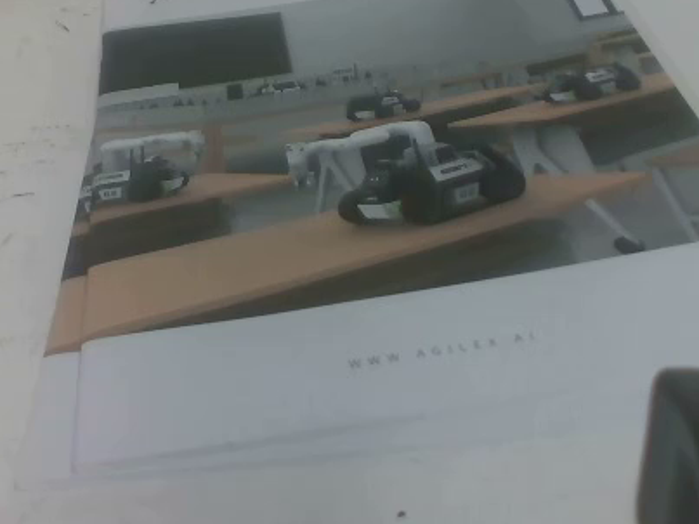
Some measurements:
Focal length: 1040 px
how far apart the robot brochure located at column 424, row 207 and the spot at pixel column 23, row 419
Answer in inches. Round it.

~6 inches

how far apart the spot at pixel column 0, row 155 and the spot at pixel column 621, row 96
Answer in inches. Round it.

~9 inches

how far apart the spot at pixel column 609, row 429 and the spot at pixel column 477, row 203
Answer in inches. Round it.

~4 inches

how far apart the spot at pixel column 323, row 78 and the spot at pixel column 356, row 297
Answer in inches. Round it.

~5 inches

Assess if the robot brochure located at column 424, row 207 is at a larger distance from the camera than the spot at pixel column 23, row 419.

Yep.

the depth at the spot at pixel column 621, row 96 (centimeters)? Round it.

Estimated at 39 centimeters.

